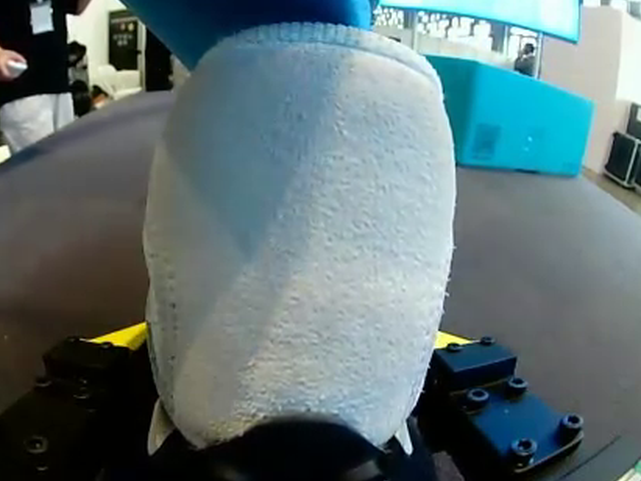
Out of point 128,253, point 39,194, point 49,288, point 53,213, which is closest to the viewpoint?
point 49,288

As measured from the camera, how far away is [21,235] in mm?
174

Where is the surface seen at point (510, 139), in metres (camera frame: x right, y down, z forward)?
(0.274, -0.132, 0.394)

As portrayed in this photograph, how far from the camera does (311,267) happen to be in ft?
0.176

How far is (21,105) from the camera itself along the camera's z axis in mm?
625

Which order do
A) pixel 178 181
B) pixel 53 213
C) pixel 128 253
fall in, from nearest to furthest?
pixel 178 181 → pixel 128 253 → pixel 53 213

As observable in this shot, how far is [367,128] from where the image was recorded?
55mm

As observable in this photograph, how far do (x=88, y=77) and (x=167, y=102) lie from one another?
311.5 centimetres

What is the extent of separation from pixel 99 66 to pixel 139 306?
14.622ft

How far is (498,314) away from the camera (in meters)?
0.175

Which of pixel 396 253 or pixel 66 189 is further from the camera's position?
pixel 66 189

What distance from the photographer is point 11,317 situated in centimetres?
11.6

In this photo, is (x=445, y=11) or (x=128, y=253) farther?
(x=445, y=11)

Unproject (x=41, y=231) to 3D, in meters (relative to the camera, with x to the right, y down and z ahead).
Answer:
(-0.210, 0.000, 0.183)

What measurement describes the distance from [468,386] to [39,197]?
345 millimetres

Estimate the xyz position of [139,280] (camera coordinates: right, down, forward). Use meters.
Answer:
(-0.102, 0.025, 0.167)

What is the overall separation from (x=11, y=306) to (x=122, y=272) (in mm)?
76

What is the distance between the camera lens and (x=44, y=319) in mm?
124

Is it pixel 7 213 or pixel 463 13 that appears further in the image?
pixel 463 13

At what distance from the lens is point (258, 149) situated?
54 millimetres

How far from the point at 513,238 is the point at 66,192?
411 millimetres

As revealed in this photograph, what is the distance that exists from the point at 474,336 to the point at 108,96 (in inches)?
162.02

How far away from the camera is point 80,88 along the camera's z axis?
223.8 centimetres
